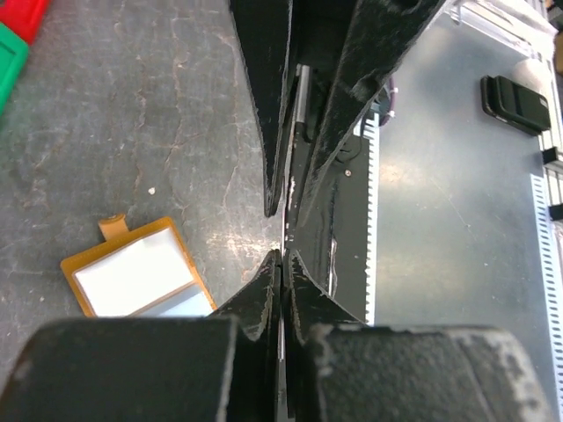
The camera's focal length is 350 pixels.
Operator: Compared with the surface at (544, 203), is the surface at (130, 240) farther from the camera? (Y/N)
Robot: N
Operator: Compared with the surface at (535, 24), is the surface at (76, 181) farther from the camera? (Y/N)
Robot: N
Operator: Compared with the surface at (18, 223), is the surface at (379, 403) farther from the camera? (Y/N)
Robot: N
